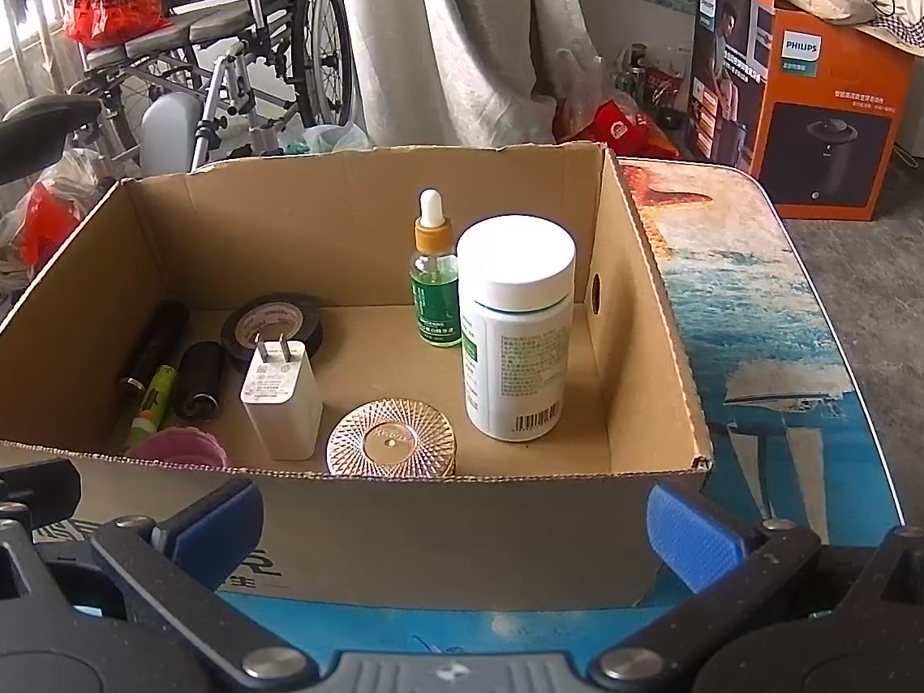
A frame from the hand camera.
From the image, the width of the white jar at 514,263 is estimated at 4.9 cm.
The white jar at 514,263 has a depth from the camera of 25.7 cm.
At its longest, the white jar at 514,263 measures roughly 11.3 cm.
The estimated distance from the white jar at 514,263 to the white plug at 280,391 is 13.0 cm.
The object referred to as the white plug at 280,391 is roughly 6.5 cm long.
